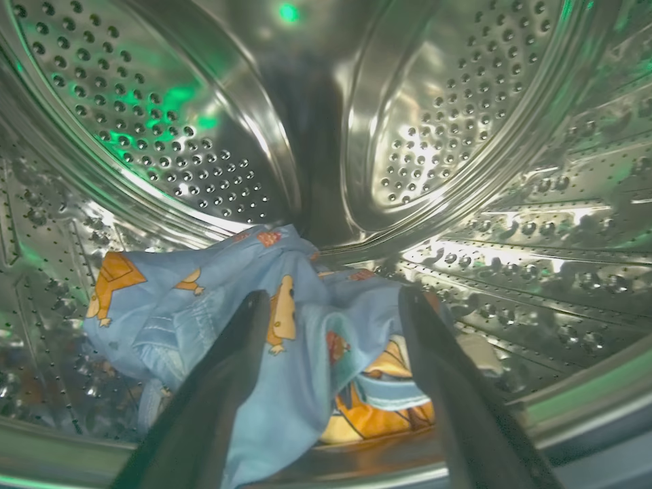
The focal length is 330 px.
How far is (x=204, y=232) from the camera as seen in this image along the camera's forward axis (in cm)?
35.6

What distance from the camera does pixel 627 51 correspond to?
225mm

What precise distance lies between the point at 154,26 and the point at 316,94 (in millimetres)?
132

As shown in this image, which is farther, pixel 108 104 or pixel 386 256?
pixel 386 256

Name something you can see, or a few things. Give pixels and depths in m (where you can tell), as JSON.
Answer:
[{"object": "steel drum", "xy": [486, 102], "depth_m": 0.302}, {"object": "clothes", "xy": [194, 313]}]

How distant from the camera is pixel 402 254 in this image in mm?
376

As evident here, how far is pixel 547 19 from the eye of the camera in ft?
0.826

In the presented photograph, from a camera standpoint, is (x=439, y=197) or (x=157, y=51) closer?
(x=157, y=51)

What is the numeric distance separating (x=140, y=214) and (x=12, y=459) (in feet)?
0.838

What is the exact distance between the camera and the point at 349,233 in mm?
380

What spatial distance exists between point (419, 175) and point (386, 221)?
0.205ft

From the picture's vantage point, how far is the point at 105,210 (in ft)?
1.006

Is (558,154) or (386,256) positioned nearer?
(558,154)

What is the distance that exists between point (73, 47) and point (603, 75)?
425 mm

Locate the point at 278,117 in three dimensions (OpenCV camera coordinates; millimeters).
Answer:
(-41, -112, 291)

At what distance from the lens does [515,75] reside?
282 millimetres

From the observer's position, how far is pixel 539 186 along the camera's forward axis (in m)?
0.285

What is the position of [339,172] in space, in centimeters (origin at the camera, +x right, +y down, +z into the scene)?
(1.4, -7.1, 32.8)
